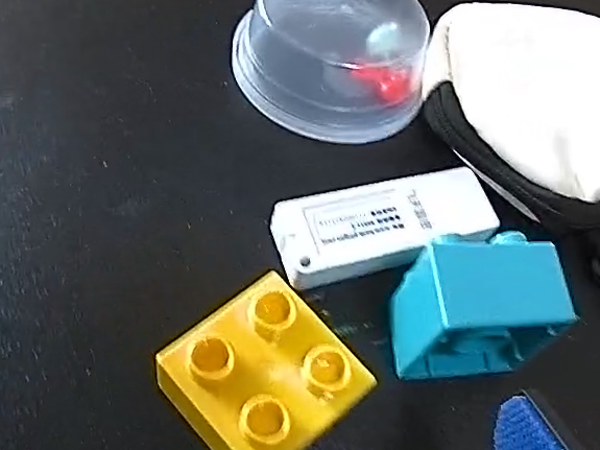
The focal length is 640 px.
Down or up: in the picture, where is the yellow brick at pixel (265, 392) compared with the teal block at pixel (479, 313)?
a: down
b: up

a

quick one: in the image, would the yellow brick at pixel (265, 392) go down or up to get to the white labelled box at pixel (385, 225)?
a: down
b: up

b

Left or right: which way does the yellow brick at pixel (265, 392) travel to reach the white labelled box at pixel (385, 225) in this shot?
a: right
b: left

a

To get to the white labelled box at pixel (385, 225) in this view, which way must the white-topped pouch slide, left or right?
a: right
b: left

b

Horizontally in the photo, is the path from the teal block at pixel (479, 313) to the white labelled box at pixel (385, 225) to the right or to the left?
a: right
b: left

b

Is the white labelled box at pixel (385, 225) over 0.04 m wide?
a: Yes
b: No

b

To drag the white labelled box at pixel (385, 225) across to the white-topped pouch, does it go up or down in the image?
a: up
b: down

a

